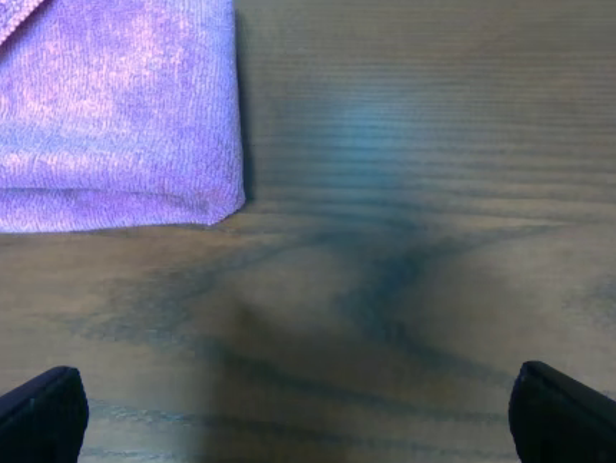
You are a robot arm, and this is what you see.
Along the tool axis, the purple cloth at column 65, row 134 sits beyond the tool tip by 12.2 centimeters.
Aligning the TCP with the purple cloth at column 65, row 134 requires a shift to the left.
